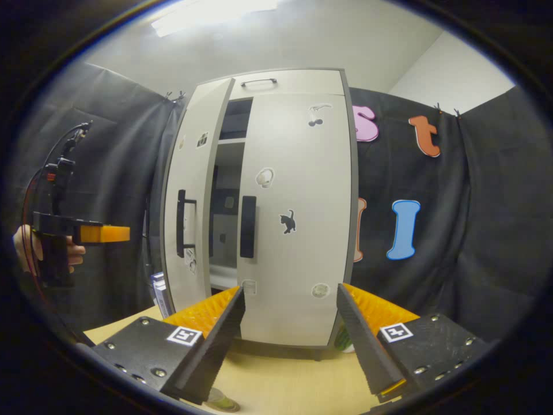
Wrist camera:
Distance of the pale cabinet at column 294, row 86 from camera < 100 centimeters?
a: Yes
b: No
Answer:
a
Range to the spot at column 328, row 187?
a: 40 centimeters
b: 67 centimeters
Answer:
a
How much further from the lens than the spot at column 327, row 321 is the spot at column 400, row 252?
a: 8 centimeters
b: 73 centimeters
c: 16 centimeters
d: 34 centimeters
Answer:
d
